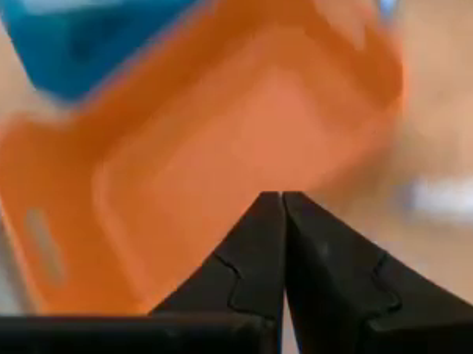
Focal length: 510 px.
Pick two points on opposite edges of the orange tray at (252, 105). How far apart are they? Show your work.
Real span ≈ 20.9 cm
Opposite edges: (15, 248), (363, 5)
Span in the image = √((363 - 15)² + (248 - 5)²) = 424 px
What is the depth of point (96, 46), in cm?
35.2
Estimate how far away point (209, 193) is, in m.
0.311
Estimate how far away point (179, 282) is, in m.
0.295
